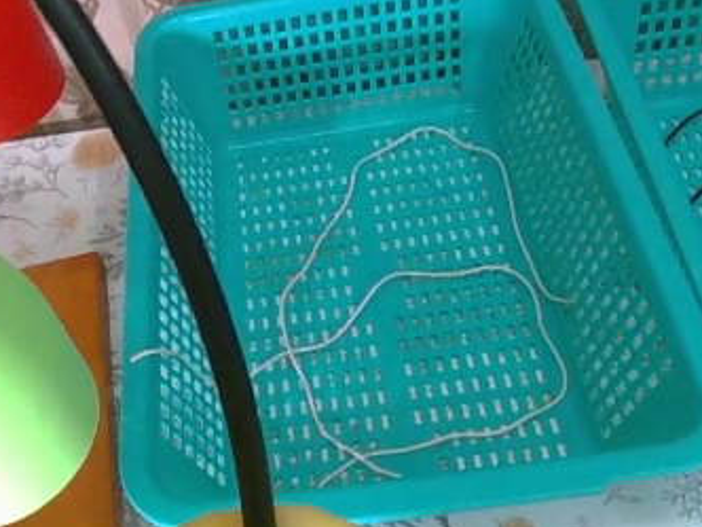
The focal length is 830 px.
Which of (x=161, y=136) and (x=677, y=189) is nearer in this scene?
(x=677, y=189)

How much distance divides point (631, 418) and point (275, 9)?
0.328 meters

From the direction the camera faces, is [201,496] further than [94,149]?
No

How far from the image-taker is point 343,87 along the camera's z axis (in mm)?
591

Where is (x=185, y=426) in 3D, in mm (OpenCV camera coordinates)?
(-84, 82, 409)

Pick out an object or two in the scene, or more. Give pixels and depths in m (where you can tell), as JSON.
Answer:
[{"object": "basket", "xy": [415, 481], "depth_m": 0.344}, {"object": "beige cable", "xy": [436, 276]}]

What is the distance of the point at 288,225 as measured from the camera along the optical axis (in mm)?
556

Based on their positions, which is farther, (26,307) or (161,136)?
(161,136)

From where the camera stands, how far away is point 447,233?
0.544m

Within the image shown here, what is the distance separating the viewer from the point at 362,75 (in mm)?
584

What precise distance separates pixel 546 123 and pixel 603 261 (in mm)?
102

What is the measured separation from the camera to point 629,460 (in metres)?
0.344

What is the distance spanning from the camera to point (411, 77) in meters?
0.593

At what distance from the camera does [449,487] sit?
34.2 centimetres

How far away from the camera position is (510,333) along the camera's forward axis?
502 mm

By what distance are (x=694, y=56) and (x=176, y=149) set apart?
35.3 centimetres

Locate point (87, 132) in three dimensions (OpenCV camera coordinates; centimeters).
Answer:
(-20.6, -10.3, 62.5)

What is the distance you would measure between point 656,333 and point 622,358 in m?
0.036
